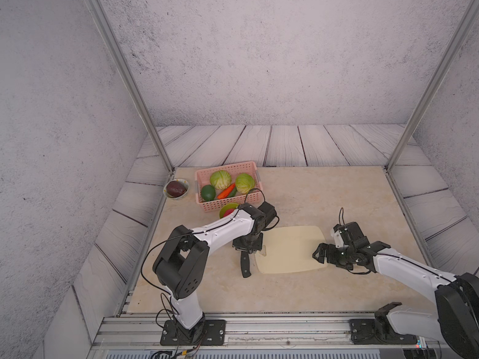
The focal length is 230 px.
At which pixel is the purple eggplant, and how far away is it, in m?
(175, 188), 1.068 m
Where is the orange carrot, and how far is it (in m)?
(227, 191), 1.111 m
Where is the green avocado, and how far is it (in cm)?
(208, 193), 107.0 cm
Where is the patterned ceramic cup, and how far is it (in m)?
(175, 189), 1.065 m
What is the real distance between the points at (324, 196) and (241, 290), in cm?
56.4
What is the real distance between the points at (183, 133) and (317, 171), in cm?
70.3
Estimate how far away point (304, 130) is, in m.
1.097
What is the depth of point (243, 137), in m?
1.132
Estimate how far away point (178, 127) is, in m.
1.086
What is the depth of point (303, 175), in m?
1.214
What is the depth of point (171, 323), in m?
0.758
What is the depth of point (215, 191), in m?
1.098
